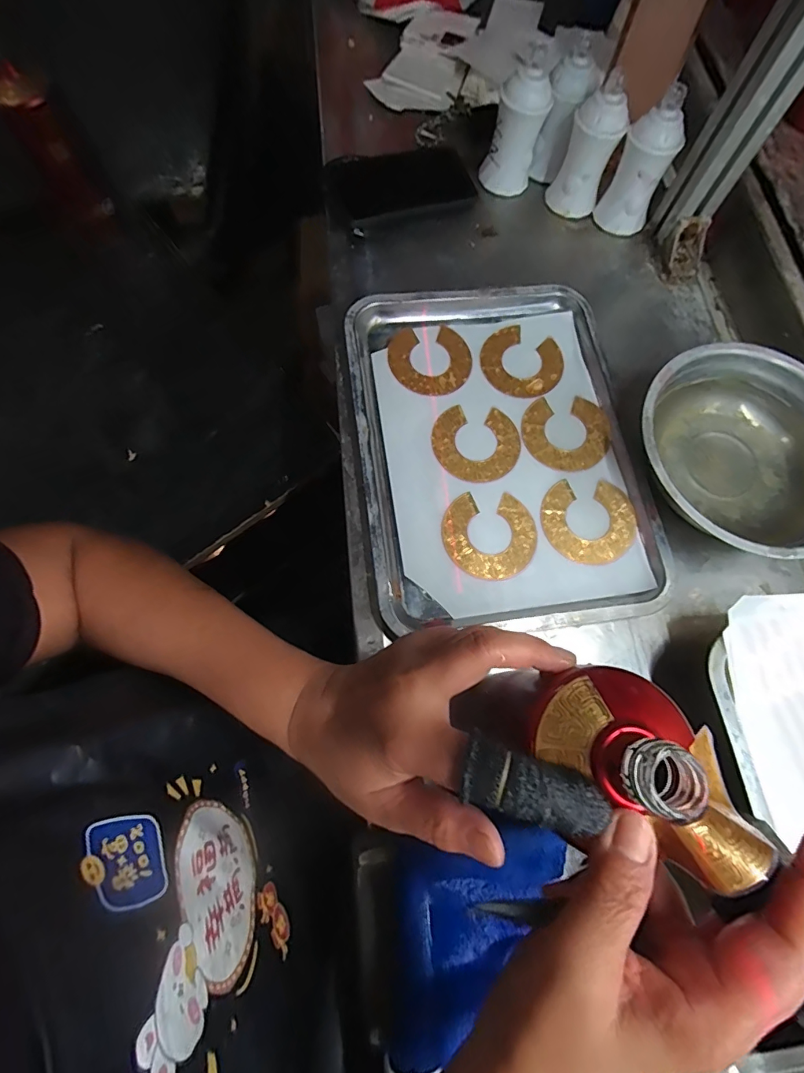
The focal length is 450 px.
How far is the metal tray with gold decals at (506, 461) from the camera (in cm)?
41.3
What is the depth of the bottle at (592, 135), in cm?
48.1
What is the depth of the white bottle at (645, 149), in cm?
47.5
